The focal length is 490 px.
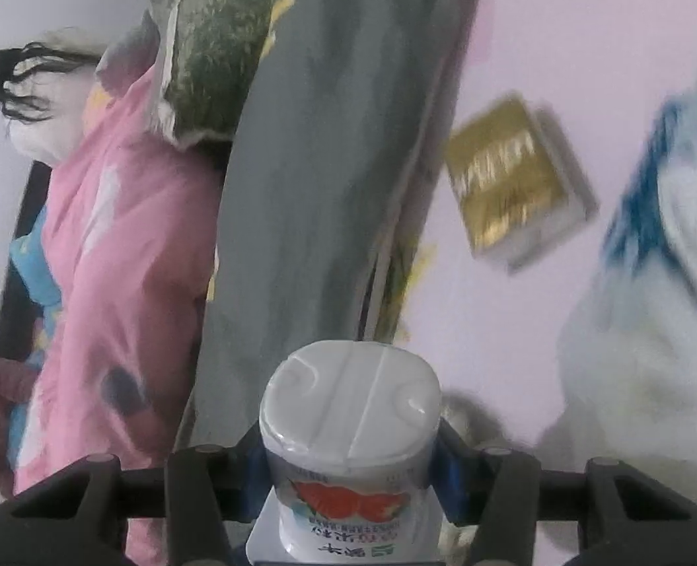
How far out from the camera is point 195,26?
46.3 cm

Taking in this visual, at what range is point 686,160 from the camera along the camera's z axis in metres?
0.12

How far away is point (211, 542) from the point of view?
0.192ft

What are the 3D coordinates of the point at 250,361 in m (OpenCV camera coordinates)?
(-0.062, 0.049, 0.305)

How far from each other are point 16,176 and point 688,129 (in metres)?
2.49

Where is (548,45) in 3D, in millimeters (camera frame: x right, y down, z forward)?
(112, -136, 239)

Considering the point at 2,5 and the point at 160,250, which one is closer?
the point at 160,250

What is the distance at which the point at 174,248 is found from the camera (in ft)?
1.37

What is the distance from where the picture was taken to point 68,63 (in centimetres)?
109.5

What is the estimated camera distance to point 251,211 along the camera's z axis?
321 mm

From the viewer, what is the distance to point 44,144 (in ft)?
3.85

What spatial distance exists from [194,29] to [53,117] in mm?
931

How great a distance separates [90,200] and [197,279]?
18.2 cm

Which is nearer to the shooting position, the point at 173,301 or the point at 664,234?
the point at 664,234

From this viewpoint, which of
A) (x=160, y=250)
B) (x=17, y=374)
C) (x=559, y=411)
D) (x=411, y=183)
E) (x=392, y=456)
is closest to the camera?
(x=392, y=456)

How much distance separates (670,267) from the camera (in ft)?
0.42

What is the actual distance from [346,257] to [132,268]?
0.23 metres

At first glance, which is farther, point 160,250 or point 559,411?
point 160,250

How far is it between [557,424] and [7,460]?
6.065 ft

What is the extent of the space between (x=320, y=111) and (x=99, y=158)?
1.201ft

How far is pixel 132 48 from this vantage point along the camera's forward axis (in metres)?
0.69

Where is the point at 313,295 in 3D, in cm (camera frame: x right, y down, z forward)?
(-2.0, 0.7, 28.7)

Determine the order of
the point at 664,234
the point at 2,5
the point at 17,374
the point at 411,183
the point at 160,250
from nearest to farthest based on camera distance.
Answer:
the point at 664,234
the point at 411,183
the point at 160,250
the point at 17,374
the point at 2,5
